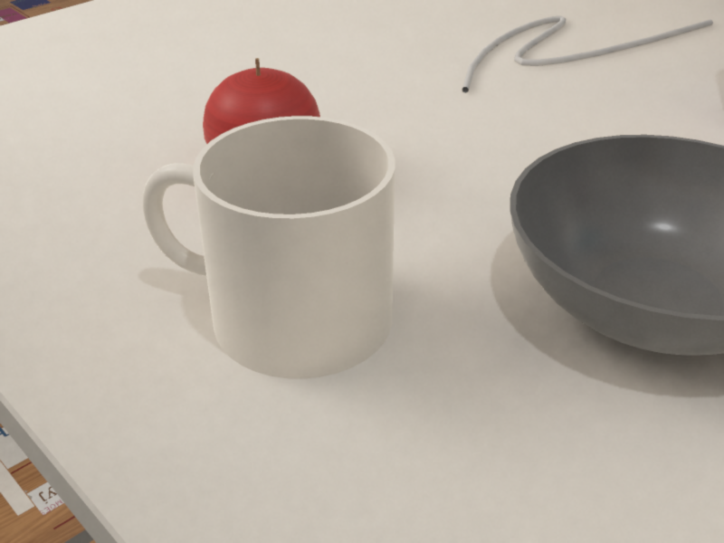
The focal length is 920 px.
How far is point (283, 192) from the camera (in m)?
0.475
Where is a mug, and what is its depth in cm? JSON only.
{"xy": [290, 264], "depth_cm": 39.5}
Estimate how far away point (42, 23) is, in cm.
79.1
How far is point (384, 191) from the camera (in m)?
0.401
